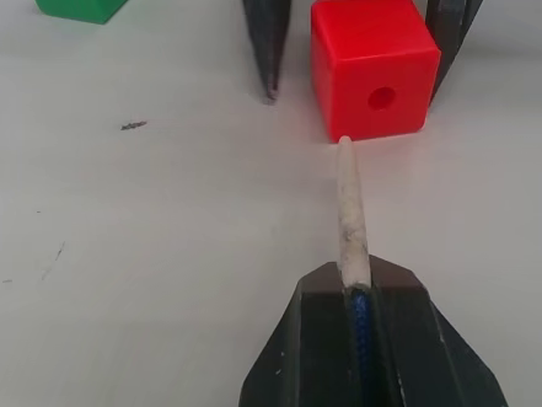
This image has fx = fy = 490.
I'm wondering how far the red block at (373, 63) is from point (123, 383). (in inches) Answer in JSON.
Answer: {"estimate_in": 3.8}
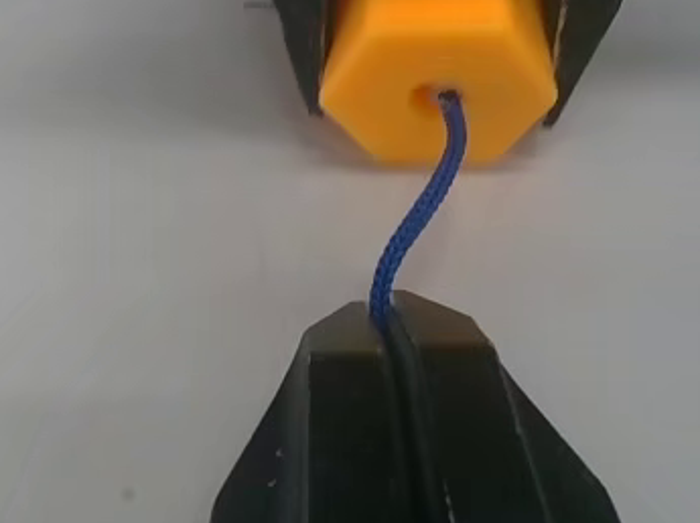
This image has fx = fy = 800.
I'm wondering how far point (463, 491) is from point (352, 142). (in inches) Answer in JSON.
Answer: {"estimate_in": 2.8}
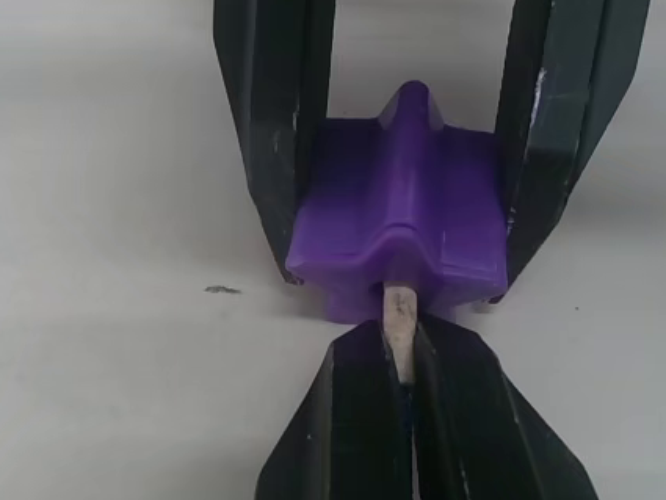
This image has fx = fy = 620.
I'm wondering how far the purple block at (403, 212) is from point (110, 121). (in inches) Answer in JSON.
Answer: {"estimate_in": 3.1}
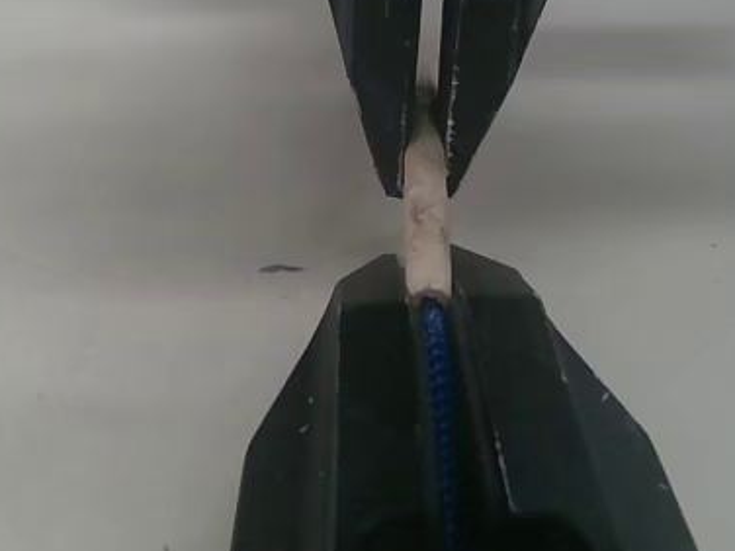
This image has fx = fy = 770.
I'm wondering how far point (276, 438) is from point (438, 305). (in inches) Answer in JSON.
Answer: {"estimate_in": 0.9}
